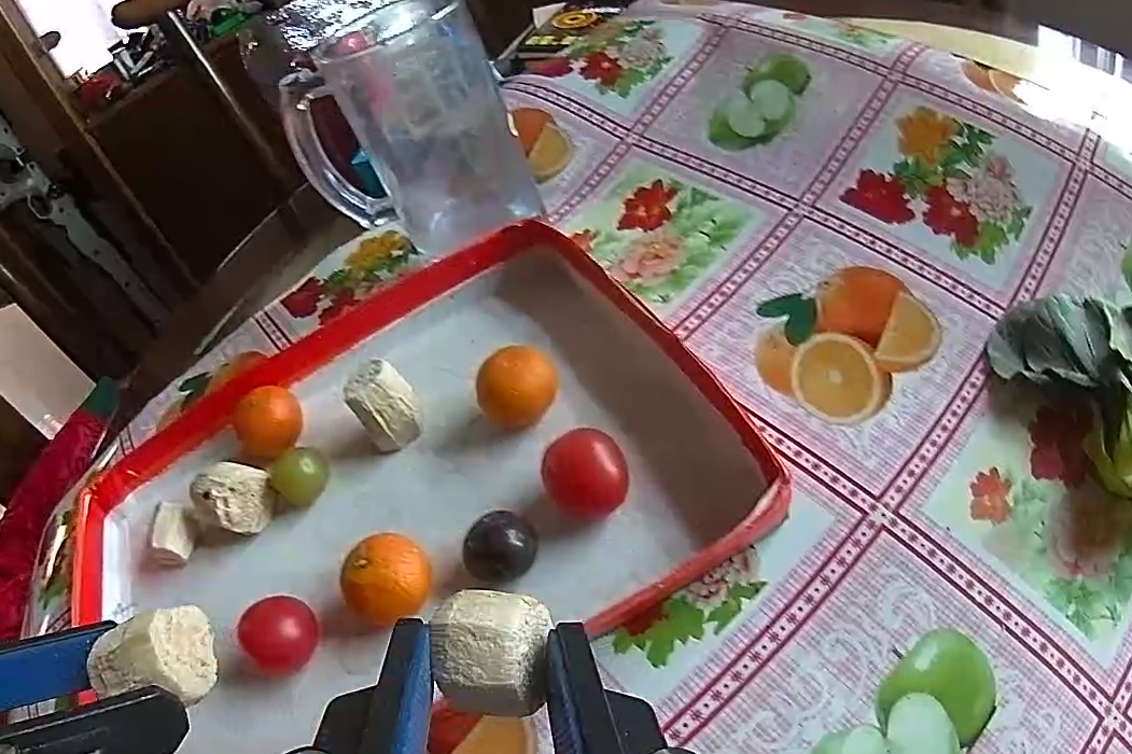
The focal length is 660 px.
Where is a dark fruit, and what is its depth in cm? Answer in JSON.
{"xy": [499, 552], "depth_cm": 23.5}
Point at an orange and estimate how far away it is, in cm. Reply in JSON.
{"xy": [386, 571], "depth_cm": 23.7}
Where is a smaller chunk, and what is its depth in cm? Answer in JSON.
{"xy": [229, 498], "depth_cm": 28.4}
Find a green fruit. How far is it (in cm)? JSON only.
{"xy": [948, 668], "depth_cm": 17.5}
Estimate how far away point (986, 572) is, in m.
0.185
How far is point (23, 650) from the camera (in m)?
0.146
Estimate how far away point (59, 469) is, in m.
0.740
